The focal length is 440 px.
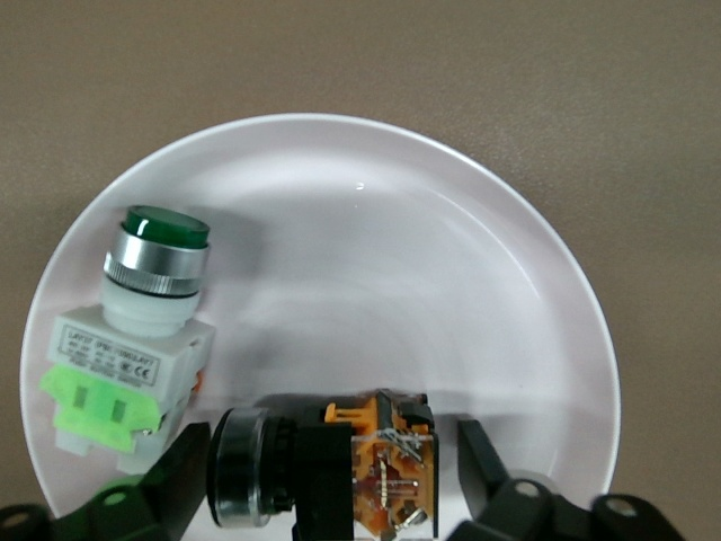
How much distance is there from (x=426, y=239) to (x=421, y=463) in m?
0.07

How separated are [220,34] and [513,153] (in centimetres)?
10.0

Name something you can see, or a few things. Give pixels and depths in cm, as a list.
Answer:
- pink plate (473, 282): 14.1 cm

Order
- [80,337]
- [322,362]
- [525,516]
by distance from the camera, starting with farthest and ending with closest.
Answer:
[322,362], [80,337], [525,516]

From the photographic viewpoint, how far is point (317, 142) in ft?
0.43

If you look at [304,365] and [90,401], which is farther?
[304,365]

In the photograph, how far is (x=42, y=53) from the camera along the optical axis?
0.460ft

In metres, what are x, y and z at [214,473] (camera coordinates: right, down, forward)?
(-0.043, 0.058, 0.125)

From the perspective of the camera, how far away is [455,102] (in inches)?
5.33

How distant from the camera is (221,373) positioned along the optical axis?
0.506ft

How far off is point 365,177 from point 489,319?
6.1cm

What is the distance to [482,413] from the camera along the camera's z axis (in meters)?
0.15

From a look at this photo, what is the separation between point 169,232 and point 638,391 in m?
0.16

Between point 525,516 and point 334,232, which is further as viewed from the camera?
point 334,232

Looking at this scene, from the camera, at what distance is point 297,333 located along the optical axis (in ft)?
0.49

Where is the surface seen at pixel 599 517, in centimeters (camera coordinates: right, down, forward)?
(5.2, 5.3, 9.4)

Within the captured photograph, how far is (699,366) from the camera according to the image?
5.72 inches

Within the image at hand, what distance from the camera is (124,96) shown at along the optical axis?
0.463ft
